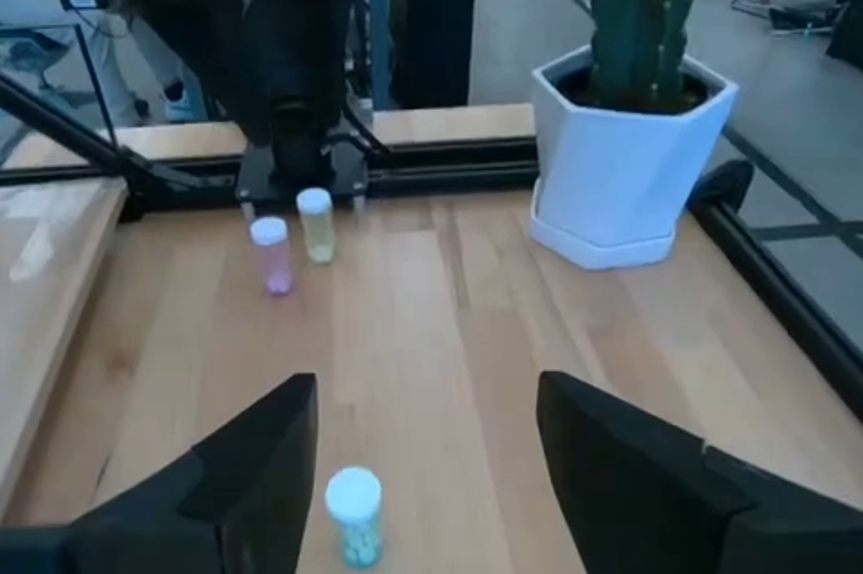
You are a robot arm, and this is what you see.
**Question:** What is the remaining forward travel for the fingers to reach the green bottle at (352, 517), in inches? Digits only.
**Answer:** 4.8

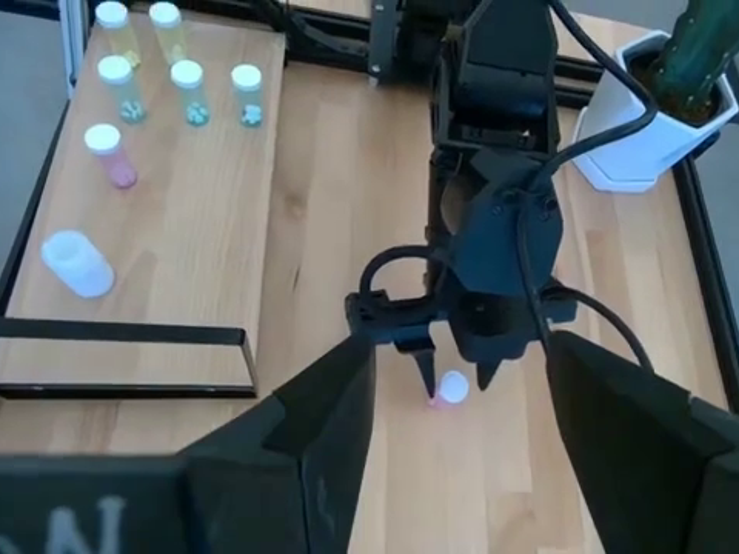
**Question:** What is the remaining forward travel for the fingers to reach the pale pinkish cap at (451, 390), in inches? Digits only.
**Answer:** 10.7

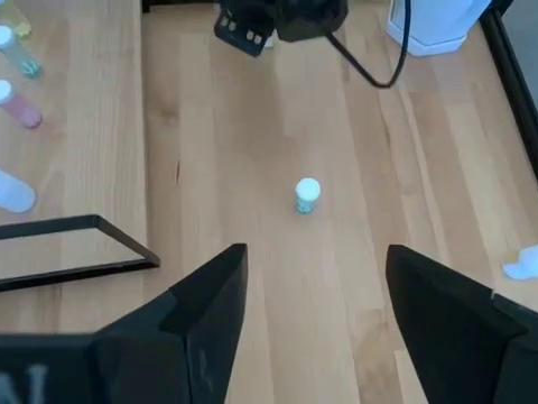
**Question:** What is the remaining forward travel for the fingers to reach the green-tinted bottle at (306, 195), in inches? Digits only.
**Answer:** 11.3

